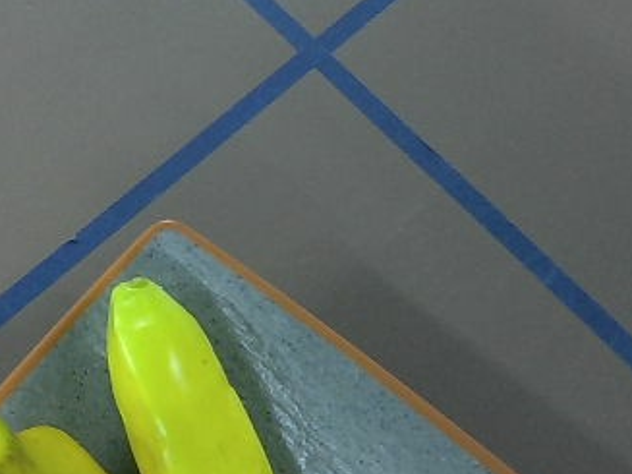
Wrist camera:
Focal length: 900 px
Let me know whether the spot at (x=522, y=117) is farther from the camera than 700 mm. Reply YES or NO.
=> NO
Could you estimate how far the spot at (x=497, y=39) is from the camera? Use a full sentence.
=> Relative to the camera, the spot at (x=497, y=39) sits at a depth of 411 mm.
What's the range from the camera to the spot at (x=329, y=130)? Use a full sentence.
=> The camera's distance to the spot at (x=329, y=130) comes out to 389 mm.
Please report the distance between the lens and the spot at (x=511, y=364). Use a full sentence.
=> The estimated depth of the spot at (x=511, y=364) from the camera is 369 mm.
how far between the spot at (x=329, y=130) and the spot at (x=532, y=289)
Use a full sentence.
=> Taking depth into account, the spot at (x=329, y=130) and the spot at (x=532, y=289) are 107 mm apart.
